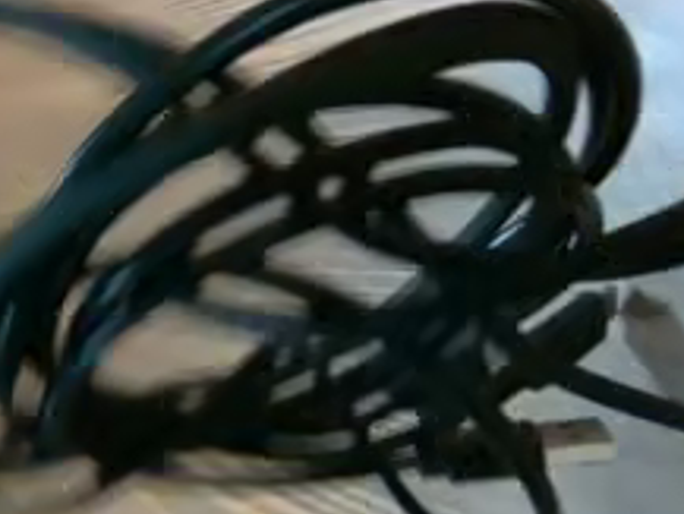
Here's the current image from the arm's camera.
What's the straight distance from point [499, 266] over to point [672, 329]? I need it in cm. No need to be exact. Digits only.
9
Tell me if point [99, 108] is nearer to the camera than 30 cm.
no
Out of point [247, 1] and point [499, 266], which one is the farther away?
point [247, 1]
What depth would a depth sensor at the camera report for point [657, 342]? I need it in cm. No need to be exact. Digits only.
23
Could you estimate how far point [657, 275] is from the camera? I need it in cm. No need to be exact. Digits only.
23
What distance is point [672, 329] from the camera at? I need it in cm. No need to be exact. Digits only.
23
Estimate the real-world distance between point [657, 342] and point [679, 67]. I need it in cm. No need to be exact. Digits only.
6
